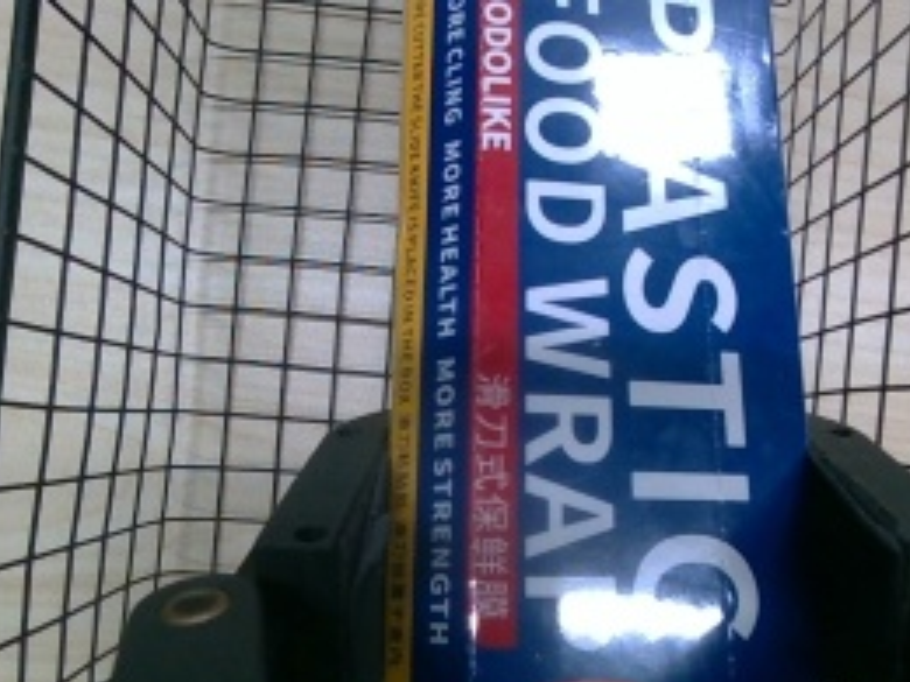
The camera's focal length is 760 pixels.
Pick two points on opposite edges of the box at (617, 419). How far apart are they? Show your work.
Physical span ~ 4.4 cm
Edge pixels: (393, 419), (803, 419)
Span in the image = 803 - 393 = 410 px
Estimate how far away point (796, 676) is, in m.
0.075
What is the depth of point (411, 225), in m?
0.085
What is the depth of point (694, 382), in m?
0.080
